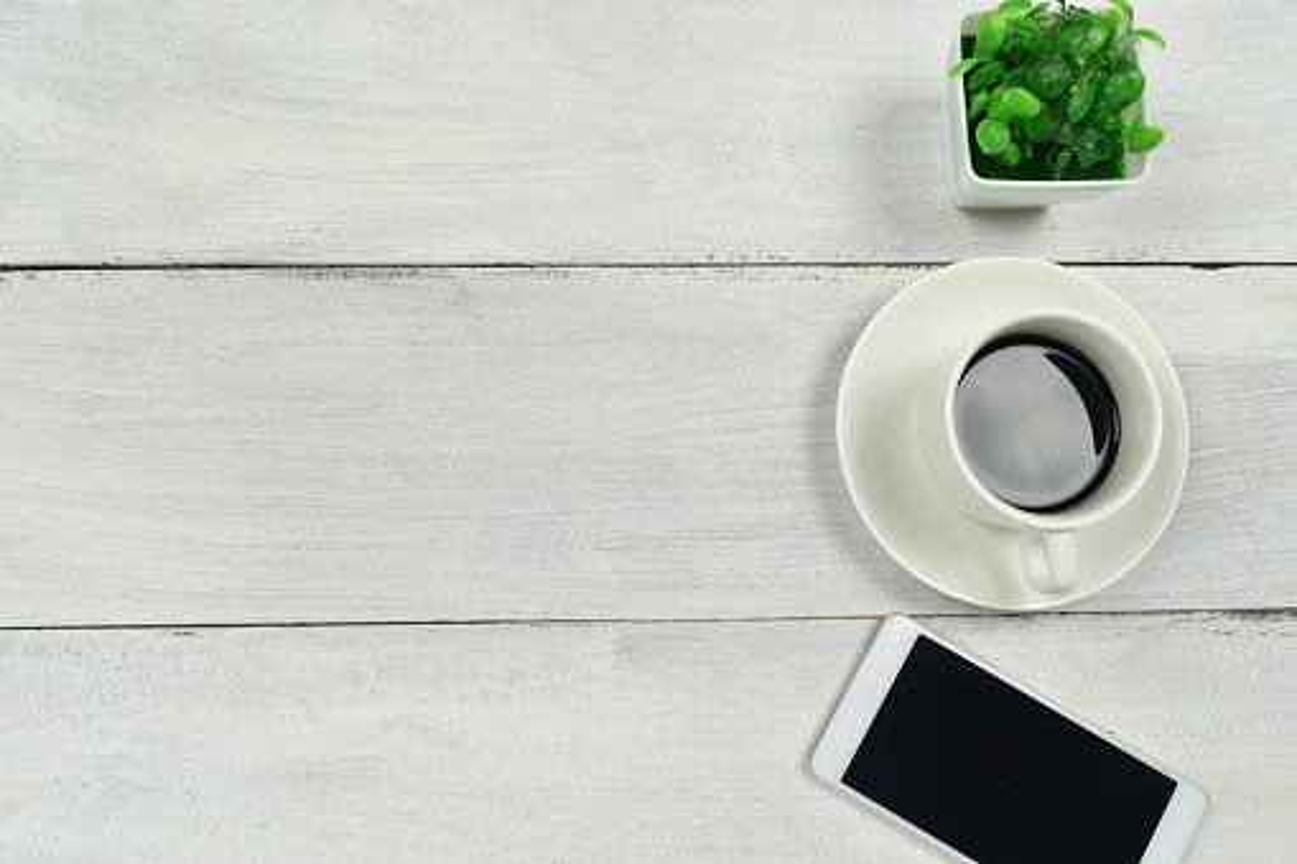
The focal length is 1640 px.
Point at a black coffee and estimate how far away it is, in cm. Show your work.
Position in the image: (1035, 421)
Opposite edges: (995, 342), (1076, 503)
Size in pixels = sqrt((1076 - 995)^2 + (503 - 342)^2) = 180 px
True size ≈ 6.9 cm
Distance from the camera = focal length * true size / size in pixels = 1640 * 6.9 / 180 = 62.9 cm
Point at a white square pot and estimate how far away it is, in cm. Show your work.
Position in the image: (1015, 189)
Opposite edges: (946, 118), (1096, 197)
Size in pixels = sqrt((1096 - 946)^2 + (197 - 118)^2) = 170 px
True size ≈ 6.7 cm
Distance from the camera = focal length * true size / size in pixels = 1640 * 6.7 / 170 = 64.6 cm
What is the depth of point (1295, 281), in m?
0.677
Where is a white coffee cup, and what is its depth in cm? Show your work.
Position in the image: (1094, 505)
Opposite edges: (1020, 577), (1079, 314)
Size in pixels = sqrt((1079 - 1020)^2 + (577 - 314)^2) = 270 px
True size ≈ 9.9 cm
Distance from the camera = focal length * true size / size in pixels = 1640 * 9.9 / 270 = 60.1 cm
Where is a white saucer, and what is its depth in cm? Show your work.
Position in the image: (905, 472)
Opposite edges: (905, 289), (1074, 600)
Size in pixels = sqrt((1074 - 905)^2 + (600 - 289)^2) = 354 px
True size ≈ 13.9 cm
Distance from the camera = focal length * true size / size in pixels = 1640 * 13.9 / 354 = 64.4 cm
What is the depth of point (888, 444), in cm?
64.4
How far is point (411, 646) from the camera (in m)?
0.667
